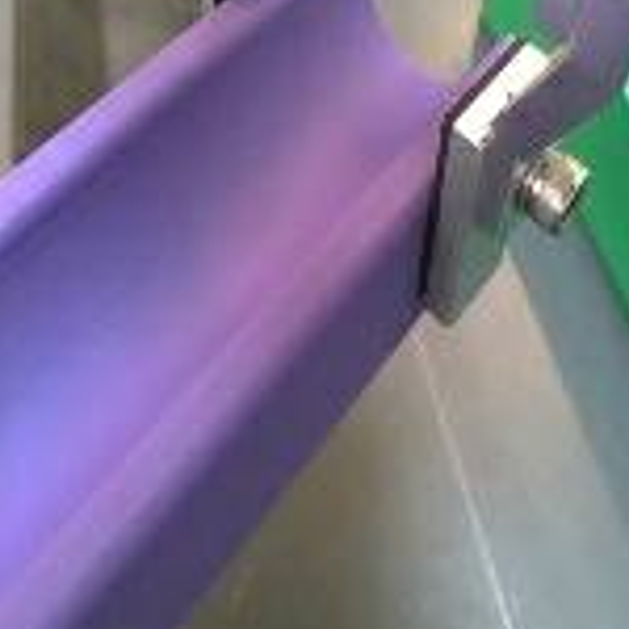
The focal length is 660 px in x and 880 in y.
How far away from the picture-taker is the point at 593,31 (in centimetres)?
10.0

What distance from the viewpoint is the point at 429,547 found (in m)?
0.204

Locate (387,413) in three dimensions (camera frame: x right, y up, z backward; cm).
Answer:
(2.5, -2.5, -22.4)

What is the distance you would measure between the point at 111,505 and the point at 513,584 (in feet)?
0.474

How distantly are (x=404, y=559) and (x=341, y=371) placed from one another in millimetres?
96

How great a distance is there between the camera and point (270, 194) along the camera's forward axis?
14.4 cm

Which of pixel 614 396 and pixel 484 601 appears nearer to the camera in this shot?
pixel 484 601

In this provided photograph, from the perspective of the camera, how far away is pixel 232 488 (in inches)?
4.23

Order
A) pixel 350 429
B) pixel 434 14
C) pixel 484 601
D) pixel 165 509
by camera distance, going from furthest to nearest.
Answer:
pixel 434 14
pixel 350 429
pixel 484 601
pixel 165 509

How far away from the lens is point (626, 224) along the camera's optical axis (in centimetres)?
23.3

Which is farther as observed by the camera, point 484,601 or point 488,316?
point 488,316

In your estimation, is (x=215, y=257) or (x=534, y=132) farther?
(x=215, y=257)

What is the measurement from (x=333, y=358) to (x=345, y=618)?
0.324ft

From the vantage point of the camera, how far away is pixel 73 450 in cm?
11.5

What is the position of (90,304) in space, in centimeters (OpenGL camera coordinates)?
(-4.3, 0.2, -12.6)

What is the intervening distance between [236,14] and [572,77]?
0.245ft

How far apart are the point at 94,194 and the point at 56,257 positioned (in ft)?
0.039

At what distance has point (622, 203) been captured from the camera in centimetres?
23.3

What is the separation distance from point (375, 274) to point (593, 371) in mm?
145

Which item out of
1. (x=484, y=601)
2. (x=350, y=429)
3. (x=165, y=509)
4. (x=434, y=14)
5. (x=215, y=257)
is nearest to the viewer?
(x=165, y=509)

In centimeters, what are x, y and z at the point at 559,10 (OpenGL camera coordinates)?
(4.3, 4.0, -11.3)

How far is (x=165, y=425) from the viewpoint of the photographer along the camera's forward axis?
0.099 meters

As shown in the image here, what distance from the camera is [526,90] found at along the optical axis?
109mm
